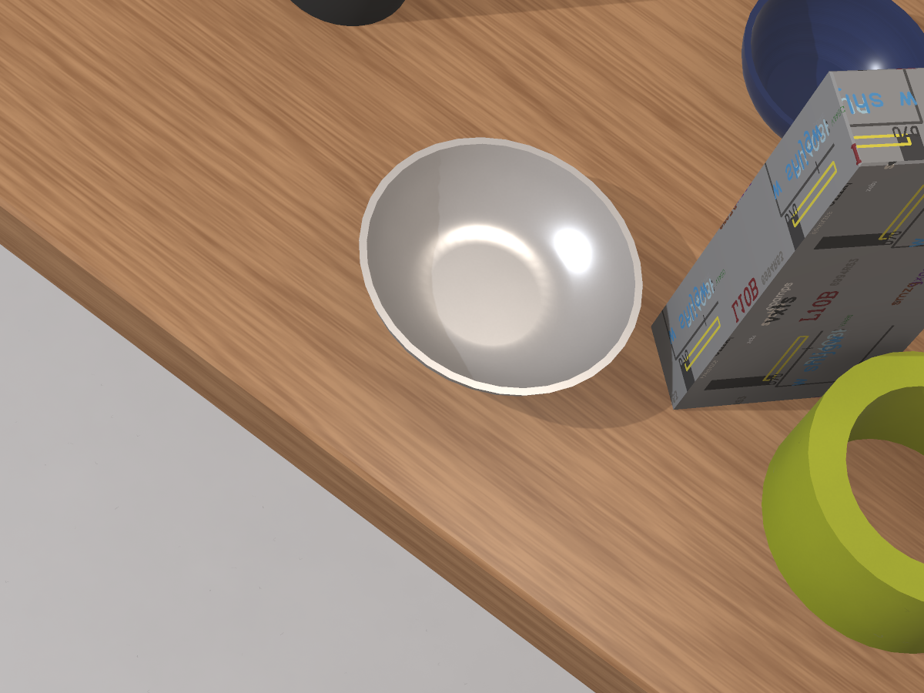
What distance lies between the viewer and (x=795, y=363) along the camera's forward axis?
0.922 meters

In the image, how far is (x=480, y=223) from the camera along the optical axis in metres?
0.950

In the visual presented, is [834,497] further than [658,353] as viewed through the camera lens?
No

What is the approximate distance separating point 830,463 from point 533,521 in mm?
113

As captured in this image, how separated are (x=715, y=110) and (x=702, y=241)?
6.7 cm

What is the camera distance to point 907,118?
2.605 feet

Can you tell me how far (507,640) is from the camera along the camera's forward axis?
1816mm

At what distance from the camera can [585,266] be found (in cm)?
94.5

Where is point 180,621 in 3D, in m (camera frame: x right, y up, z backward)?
(-0.207, -0.202, -1.755)

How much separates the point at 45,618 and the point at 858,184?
106.3 centimetres

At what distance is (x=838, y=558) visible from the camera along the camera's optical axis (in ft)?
2.891

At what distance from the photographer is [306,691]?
1.755m

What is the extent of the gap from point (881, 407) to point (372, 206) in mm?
212

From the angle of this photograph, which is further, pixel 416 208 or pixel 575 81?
pixel 575 81

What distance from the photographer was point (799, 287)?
858 millimetres

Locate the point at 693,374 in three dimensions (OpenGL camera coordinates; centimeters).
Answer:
(8.9, -1.1, -91.8)

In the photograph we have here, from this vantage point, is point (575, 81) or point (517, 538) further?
point (575, 81)
